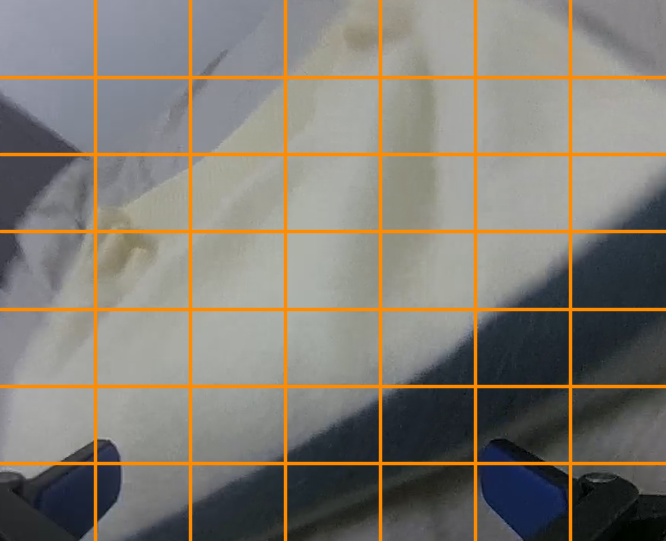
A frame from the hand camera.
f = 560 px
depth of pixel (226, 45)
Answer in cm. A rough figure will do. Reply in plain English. Its depth is about 121 cm.
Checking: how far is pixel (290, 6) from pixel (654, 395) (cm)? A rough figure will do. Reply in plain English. About 68 cm apart.
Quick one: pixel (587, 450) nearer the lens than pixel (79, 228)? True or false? true
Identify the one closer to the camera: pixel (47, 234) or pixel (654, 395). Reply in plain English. That's pixel (654, 395).
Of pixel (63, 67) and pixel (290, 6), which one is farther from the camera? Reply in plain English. Pixel (63, 67), by depth.
